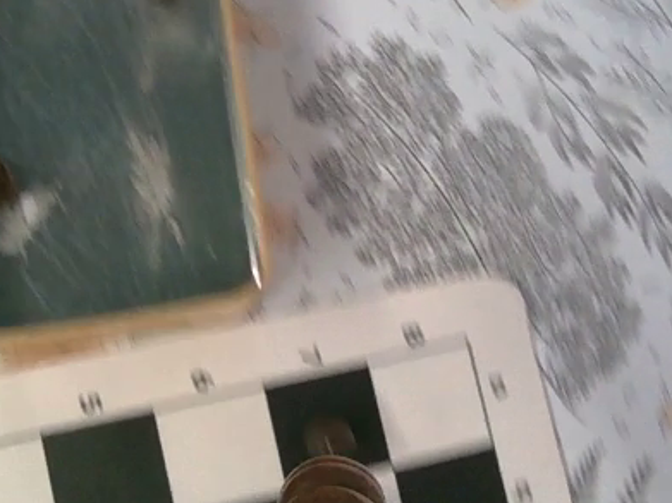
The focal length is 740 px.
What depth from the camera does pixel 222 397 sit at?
24.5 cm

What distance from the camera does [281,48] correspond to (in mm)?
274

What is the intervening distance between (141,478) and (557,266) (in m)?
0.165

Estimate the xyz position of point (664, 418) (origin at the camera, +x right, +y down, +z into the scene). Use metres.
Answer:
(0.120, 0.061, 0.266)

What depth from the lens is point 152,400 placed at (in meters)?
0.242

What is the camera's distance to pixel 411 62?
28.0cm

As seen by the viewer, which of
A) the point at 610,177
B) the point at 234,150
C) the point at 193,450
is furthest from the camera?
the point at 610,177

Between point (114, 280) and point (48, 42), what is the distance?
8.7 centimetres

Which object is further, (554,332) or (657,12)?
(657,12)

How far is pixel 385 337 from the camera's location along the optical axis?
25.7 centimetres

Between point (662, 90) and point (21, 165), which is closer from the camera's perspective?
point (21, 165)

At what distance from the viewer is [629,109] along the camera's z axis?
290 mm

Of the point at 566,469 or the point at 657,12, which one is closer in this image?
the point at 566,469

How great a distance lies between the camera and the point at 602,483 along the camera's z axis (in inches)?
10.16

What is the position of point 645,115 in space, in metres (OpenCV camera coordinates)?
(0.119, -0.052, 0.290)

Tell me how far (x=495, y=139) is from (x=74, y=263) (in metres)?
0.157

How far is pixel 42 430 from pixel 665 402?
0.721 feet

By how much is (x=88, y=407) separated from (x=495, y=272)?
14.9 cm

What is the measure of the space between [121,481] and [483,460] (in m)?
0.123

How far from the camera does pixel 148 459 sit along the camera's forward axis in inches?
9.35

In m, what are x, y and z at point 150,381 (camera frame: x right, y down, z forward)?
(-0.062, 0.044, 0.243)

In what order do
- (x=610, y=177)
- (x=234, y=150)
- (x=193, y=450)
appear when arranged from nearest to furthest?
(x=193, y=450), (x=234, y=150), (x=610, y=177)

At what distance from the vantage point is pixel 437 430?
25.3 centimetres
